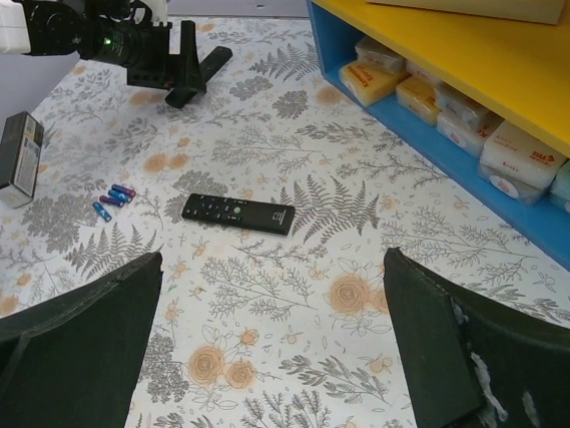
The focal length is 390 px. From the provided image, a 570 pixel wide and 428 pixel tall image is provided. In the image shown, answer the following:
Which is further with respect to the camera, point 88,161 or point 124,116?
point 124,116

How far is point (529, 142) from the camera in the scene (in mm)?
391

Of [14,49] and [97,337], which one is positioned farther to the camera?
[14,49]

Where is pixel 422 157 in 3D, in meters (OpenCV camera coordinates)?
(0.171, -0.070, 0.495)

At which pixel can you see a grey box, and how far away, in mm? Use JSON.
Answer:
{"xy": [17, 158], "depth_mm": 632}

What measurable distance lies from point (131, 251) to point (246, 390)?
0.249 meters

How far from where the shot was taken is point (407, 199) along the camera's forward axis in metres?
0.469

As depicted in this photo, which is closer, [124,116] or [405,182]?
[405,182]

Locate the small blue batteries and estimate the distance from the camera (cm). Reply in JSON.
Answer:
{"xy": [112, 199], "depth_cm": 58.0}

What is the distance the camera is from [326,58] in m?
0.586

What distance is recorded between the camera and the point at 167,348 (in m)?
0.442

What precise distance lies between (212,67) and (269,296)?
44.1 centimetres

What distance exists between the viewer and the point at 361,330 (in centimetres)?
40.3

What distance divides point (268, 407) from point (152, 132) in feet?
1.531

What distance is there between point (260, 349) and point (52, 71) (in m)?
0.782

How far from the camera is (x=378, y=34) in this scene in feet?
1.405

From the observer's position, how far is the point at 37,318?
0.083 metres

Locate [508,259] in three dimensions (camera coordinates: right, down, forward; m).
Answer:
(0.228, 0.046, 0.405)

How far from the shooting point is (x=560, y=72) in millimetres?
335
